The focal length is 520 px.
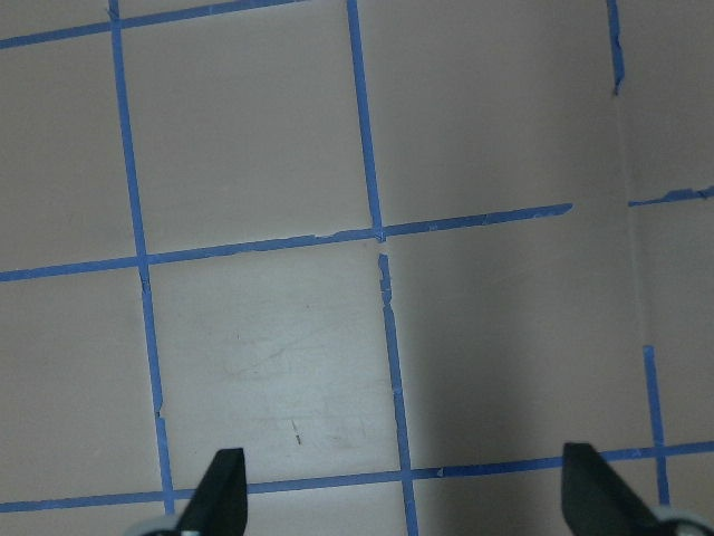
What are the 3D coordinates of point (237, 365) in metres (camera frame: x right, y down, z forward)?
(-0.123, 0.095, 0.517)

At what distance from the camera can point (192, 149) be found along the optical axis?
518 mm

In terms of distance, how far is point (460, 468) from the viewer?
1.651ft

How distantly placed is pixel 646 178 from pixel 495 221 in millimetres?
146

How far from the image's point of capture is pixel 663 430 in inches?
19.29

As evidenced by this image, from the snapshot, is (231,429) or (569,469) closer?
(569,469)

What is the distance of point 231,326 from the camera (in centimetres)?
51.7

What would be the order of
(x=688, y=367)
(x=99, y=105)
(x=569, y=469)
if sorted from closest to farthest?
(x=569, y=469) → (x=688, y=367) → (x=99, y=105)

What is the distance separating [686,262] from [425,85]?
299 millimetres

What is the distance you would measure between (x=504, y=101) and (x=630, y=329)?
9.80 inches

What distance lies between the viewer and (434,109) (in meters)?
0.501

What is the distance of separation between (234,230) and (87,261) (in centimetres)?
15.6

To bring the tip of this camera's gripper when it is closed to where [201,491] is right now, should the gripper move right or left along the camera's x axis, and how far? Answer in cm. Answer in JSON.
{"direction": "left", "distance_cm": 4.9}

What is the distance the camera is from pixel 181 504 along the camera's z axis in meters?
0.522

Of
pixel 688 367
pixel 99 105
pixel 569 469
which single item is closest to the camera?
pixel 569 469

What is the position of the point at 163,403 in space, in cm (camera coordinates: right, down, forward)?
(-19.9, 13.5, 52.3)

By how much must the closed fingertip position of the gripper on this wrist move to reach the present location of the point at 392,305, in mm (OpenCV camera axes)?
(19, -23, 346)

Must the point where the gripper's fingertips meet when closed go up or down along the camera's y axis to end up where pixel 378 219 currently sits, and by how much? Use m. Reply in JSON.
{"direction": "up", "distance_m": 0.107}

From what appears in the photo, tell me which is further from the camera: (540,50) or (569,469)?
(540,50)

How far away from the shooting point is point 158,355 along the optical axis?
1.714 ft

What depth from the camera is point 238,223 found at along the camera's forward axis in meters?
0.515

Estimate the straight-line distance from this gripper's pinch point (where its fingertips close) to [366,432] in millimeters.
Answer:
364

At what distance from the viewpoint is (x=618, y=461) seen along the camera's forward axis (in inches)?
19.39

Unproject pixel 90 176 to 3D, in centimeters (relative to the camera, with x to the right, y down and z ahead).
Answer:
(-27.3, -9.5, 52.5)

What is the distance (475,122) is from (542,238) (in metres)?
0.129

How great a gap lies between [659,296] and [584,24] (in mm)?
268

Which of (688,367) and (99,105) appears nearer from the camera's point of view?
(688,367)
